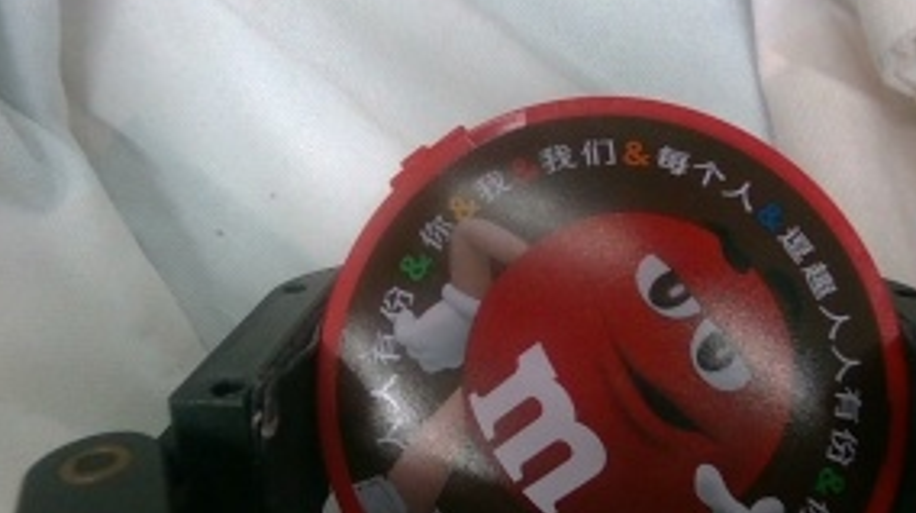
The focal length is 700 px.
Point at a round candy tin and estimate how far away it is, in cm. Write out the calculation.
Pixel: (611, 356)
Edges: (320, 382), (904, 382)
Span in the image = 904 - 320 = 584 px
True span ≈ 6.7 cm
Depth = focal length · true span / span in the image = 700 · 6.7 / 584 = 8.0 cm
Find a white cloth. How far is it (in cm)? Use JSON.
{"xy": [149, 75], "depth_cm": 15.3}
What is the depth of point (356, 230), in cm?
15.2
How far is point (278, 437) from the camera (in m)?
0.073
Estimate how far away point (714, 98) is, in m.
0.160
